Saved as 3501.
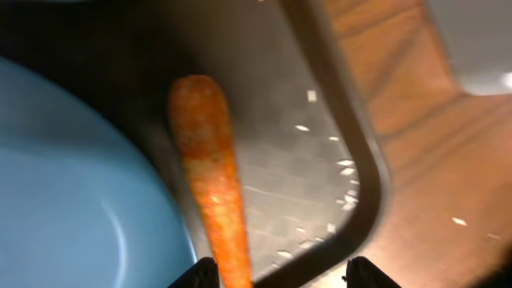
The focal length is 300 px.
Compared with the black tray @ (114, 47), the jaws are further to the right in the image.
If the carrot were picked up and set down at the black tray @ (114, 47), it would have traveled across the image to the left.
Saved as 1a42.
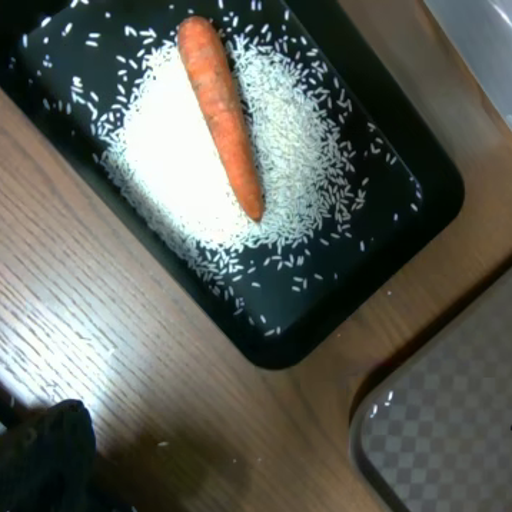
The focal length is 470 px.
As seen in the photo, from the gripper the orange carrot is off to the left.
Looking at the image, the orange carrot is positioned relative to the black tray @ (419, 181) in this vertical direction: up.
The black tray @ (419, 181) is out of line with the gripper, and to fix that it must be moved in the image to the left.
